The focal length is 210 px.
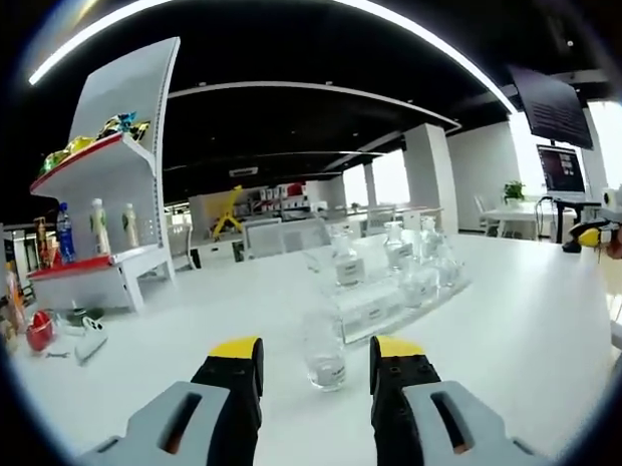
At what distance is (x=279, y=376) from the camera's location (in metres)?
0.224

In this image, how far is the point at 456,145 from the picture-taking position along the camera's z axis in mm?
4045

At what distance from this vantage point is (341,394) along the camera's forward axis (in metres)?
0.183

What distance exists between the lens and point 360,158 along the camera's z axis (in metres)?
5.222

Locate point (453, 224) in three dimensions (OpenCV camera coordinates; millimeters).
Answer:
(3136, -183, 3895)

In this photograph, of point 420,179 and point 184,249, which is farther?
point 420,179

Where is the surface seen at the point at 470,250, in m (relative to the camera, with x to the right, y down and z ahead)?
(0.573, 0.061, 0.607)

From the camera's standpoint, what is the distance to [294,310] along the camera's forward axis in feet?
1.381

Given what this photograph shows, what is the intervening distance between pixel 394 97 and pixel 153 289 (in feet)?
13.018

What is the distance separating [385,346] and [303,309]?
1.166 ft

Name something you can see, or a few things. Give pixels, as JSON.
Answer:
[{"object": "white table", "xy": [509, 331]}, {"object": "clear stepped reagent rack", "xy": [394, 297]}, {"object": "white display shelf", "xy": [113, 181]}, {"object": "small clear glass reagent bottle", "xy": [323, 353]}]

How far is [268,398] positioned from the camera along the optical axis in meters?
0.184

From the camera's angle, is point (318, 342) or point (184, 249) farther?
point (184, 249)

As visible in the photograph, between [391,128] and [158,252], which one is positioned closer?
[158,252]

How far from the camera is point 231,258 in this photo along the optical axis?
2.234 meters

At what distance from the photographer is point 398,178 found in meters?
4.876

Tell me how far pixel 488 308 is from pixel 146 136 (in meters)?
1.242

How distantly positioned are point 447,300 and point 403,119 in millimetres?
4521
